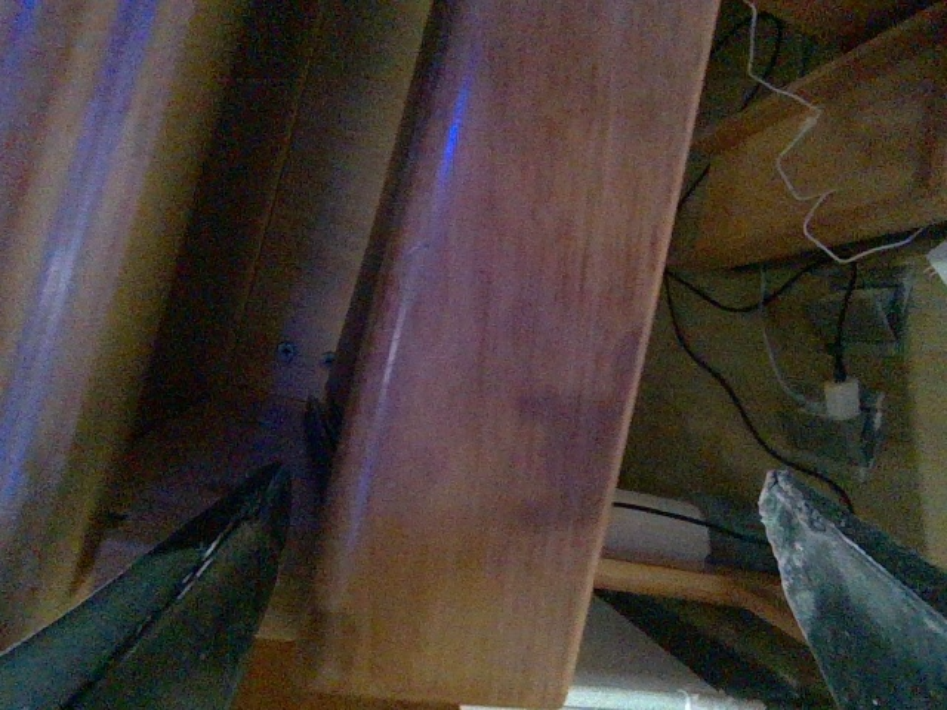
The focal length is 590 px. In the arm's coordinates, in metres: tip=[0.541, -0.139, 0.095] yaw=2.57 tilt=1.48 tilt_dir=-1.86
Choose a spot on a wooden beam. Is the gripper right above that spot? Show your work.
Wooden beam: pixel (503, 342)
Where the gripper would land: (524, 487)
Offset right in the picture ≈ 0.020 m (as if seen from straight overhead; perspective puts the point's pixel left of the landing spot)
Offset up in the picture ≈ 0.012 m
Picture right, in the arm's axes = (cos(yaw), sin(yaw)) = (cos(2.57), sin(2.57)) = (-0.841, 0.541)
Picture up, in the arm's axes = (-sin(yaw), cos(yaw)) = (-0.541, -0.841)
Move = offset right · picture right + offset up · picture up = 0.020 · (-0.841, 0.541) + 0.012 · (-0.541, -0.841) = (-0.023, 0.001) m
Goal = tip + move = (0.541, -0.139) + (-0.023, 0.001) = (0.518, -0.138) m
Length of the move = √((-0.023)² + 0.001²) = 0.023 m
Lined up (within 0.02 m)? 0.023 ≥ 0.02, so no
